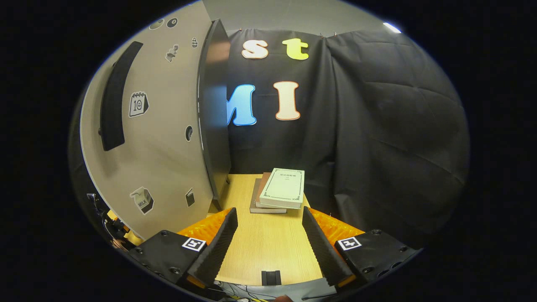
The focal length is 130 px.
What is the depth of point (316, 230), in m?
0.09
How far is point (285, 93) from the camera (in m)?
0.74
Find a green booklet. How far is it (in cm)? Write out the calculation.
Pixel: (282, 193)
Edges: (264, 186), (303, 190)
Size in pixels = sqrt((303 - 264)^2 + (190 - 186)^2) = 39 px
Physical size: about 16.3 cm
Depth = focal length * physical size / size in pixels = 130 * 16.3 / 39 = 54.3 cm
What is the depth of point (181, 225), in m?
0.21
